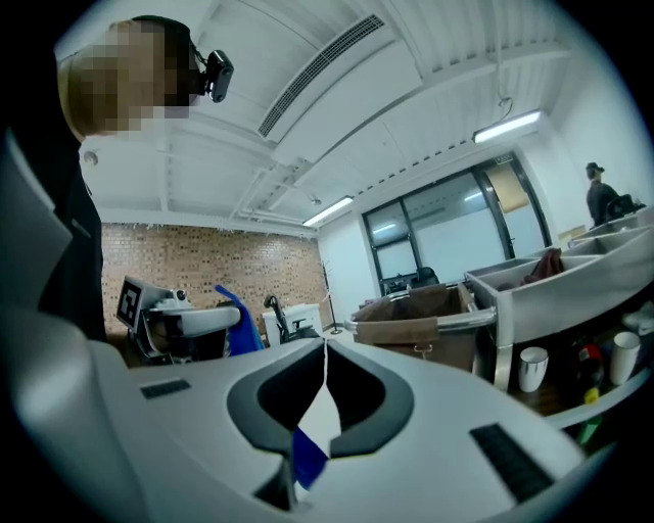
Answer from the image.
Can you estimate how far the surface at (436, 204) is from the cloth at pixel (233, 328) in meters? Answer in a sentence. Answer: The vector from the cloth at pixel (233, 328) to the surface at (436, 204) has a length of 3.45m.
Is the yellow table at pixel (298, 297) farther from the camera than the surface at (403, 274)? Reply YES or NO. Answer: I can't see the yellow table here.
